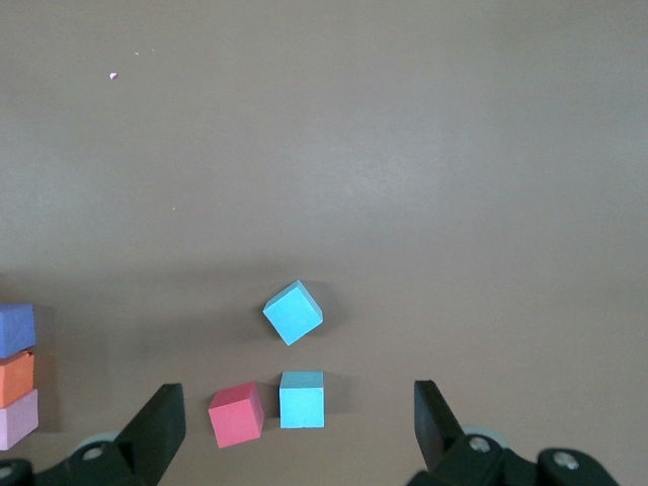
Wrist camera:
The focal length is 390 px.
Q: Estimate the distance from the camera to pixel (482,55).
[A] 57 cm
[B] 120 cm
[C] 535 cm
[D] 253 cm
A: A
Q: Estimate how far from the lens pixel (512,447) is.
[A] 41 cm
[B] 62 cm
A: B
Q: depth of pixel (473,312)
[A] 60 cm
[B] 36 cm
[C] 101 cm
[D] 171 cm
A: A
Q: Range to pixel (549,386)?
[A] 32 cm
[B] 62 cm
A: B
Q: how far between pixel (101,363) and pixel (557,196)
[A] 39 cm
[B] 73 cm
[C] 11 cm
[D] 21 cm
A: B
Q: What's the depth to pixel (101,363)?
[A] 35 cm
[B] 59 cm
[C] 20 cm
A: B
Q: Would you say pixel (557,196) sits under 26 cm away from the camera?
[A] No
[B] Yes
A: A
Q: Please report the distance between the lens and pixel (615,166).
[A] 117 cm
[B] 30 cm
[C] 59 cm
A: C
